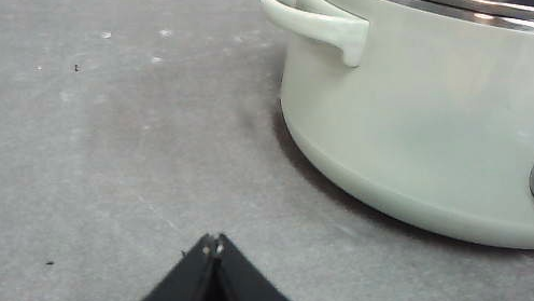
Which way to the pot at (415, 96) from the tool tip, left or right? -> right
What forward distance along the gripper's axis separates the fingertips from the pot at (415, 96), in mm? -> 115
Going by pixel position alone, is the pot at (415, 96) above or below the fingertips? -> above
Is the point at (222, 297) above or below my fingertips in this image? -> below
